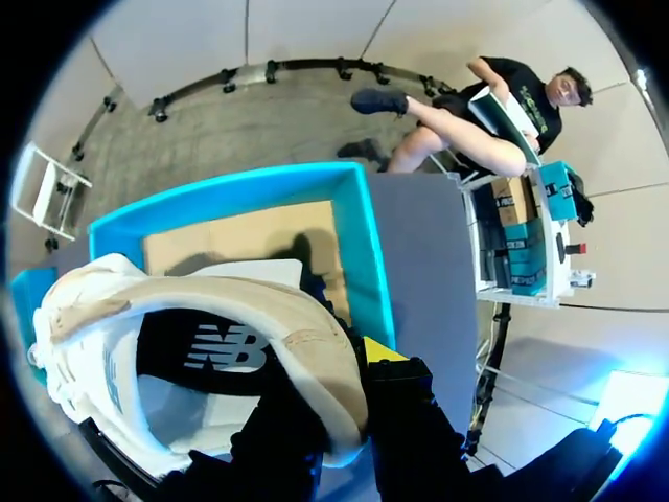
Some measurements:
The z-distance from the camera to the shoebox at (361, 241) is 26.4 centimeters.
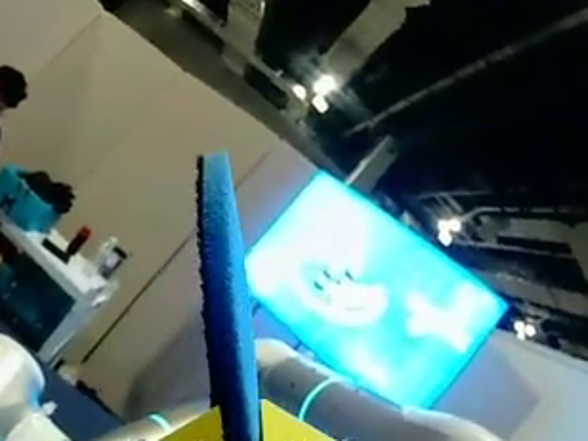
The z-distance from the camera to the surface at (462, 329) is 140.6 centimeters.
